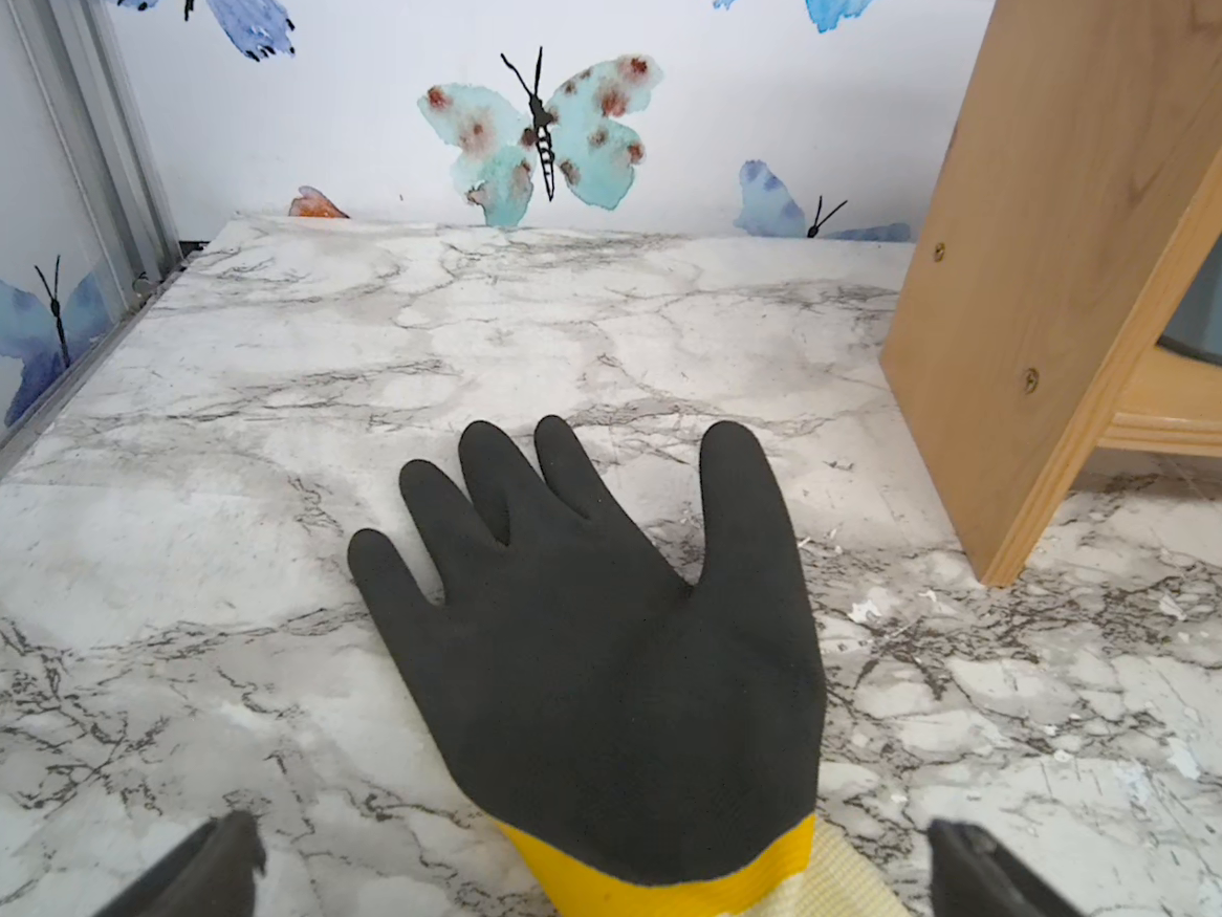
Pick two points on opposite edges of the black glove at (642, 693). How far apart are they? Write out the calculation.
Actual span ≈ 14.0 cm
Opposite edges: (539, 474), (728, 873)
Span in pixels = sqrt((728 - 539)^2 + (873 - 474)^2) = 441 px
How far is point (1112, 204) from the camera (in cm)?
20.8
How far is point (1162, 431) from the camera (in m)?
0.223
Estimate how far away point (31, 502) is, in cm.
27.4
